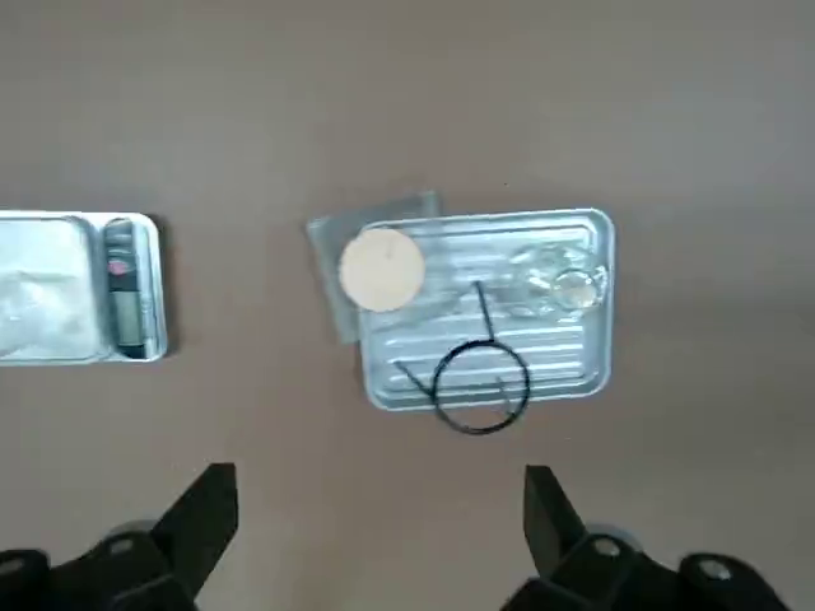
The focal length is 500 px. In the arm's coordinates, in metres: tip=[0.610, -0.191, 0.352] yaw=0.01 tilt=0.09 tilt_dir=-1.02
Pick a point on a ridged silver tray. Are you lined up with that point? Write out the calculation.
Ridged silver tray: pixel (567, 353)
Going straight down, the gripper lands at: (391, 293)
Error right in the image ≈ 0.186 m
Error up in the image ≈ -0.068 m
Image right, in the arm's axes = (cos(yaw), sin(yaw)) = (cos(0.01), sin(0.01)) = (1.000, 0.010)
Image up, in the arm's axes = (-sin(yaw), cos(yaw)) = (-0.010, 1.000)
Move = error right · image right + error up · image up = 0.186 · (1.000, 0.010) + (-0.068) · (-0.010, 1.000) = (0.187, -0.066) m
New position = tip + move = (0.610, -0.191) + (0.187, -0.066) = (0.797, -0.257) m
Length of the move = √(0.187² + (-0.066)²) = 0.198 m
Lined up (within 0.02 m)? 0.198 ≥ 0.02, so no
